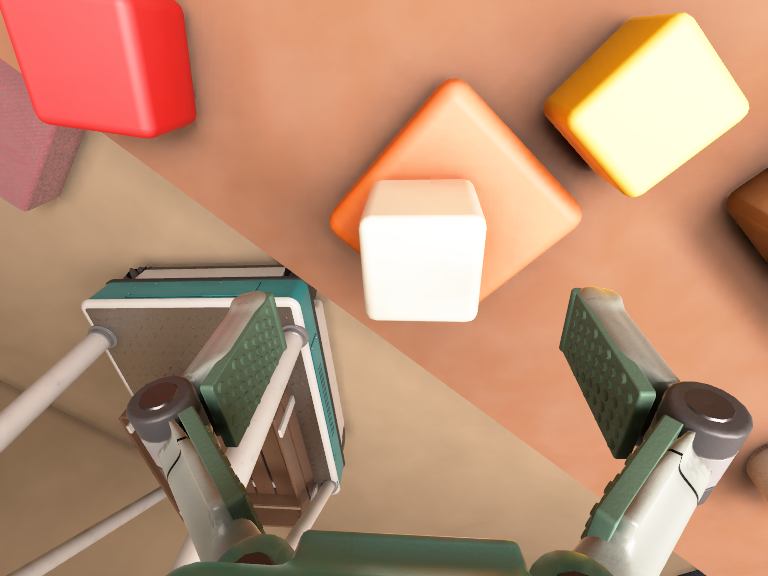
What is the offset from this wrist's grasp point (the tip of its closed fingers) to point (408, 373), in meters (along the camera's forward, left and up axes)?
(1.218, -0.073, -0.283)

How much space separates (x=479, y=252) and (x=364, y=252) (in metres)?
0.05

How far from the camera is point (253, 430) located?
723 mm

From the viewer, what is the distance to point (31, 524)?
4.488ft

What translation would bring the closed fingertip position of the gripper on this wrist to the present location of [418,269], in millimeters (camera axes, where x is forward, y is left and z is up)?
(38, -4, 18)

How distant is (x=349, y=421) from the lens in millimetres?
1514

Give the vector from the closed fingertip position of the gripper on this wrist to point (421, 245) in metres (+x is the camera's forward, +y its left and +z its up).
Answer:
(0.032, -0.004, 0.028)

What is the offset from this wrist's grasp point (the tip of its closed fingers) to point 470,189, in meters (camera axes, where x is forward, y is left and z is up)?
(0.057, -0.031, 0.058)

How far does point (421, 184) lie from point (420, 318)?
2.68 inches

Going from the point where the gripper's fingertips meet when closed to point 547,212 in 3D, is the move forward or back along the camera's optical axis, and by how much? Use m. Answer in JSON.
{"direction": "forward", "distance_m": 0.081}

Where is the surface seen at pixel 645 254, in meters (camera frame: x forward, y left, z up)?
(0.255, -0.169, 0.022)

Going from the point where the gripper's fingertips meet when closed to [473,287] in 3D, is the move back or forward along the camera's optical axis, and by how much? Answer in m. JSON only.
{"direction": "forward", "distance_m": 0.042}

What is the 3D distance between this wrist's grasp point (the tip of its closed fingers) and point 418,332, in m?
0.17

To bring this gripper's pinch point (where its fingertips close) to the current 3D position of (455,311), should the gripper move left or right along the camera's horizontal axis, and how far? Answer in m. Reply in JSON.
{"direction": "right", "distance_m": 0.022}

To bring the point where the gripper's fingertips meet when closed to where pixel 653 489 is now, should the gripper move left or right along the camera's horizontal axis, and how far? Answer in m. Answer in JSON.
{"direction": "right", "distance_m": 0.036}

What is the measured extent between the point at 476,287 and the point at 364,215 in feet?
0.20

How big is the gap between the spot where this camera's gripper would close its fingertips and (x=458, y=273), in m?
0.05

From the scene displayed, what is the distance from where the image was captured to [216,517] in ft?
0.24

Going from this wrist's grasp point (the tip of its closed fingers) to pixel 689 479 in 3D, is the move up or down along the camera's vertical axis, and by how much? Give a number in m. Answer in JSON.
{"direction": "down", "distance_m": 0.027}

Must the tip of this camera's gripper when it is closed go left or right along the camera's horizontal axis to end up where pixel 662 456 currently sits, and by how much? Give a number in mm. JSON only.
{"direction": "right", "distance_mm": 41}
